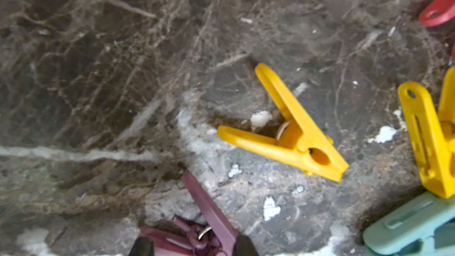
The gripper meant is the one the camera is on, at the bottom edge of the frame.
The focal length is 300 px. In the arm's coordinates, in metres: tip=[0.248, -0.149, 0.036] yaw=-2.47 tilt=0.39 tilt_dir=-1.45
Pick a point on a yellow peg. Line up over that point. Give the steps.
Yellow peg: pixel (302, 148)
Where the gripper would land: (177, 208)
Gap right in the image: about 0.047 m
Gap up in the image: about 0.025 m
Image right, in the arm's axes = (cos(yaw), sin(yaw)) = (cos(-2.47), sin(-2.47)) = (-0.783, -0.622)
Image up, in the arm's axes = (-sin(yaw), cos(yaw)) = (0.622, -0.783)
Move = gap right * image right + gap up * image up = 0.047 * (-0.783, -0.622) + 0.025 * (0.622, -0.783) = (-0.021, -0.049) m
New position = tip + move = (0.248, -0.149) + (-0.021, -0.049) = (0.227, -0.198) m
Distance to move = sqrt((-0.021)^2 + (-0.049)^2) = 0.053 m
Lined up before the move (within 0.02 m)? 0.053 >= 0.02, so no
